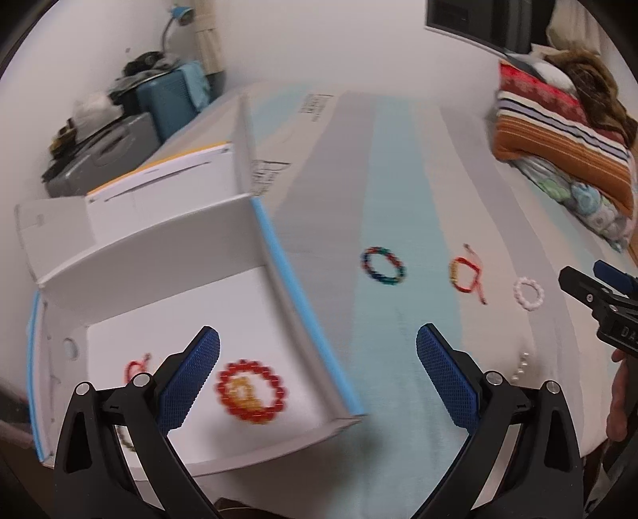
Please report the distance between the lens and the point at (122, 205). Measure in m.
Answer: 0.362 meters.
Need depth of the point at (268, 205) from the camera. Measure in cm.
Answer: 43.1 centimeters.
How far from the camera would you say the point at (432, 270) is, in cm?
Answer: 33.8 centimeters.
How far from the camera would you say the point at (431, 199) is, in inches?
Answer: 18.2 inches.
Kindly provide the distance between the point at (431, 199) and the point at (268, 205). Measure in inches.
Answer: 13.0 inches.
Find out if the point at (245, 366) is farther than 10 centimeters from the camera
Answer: Yep.
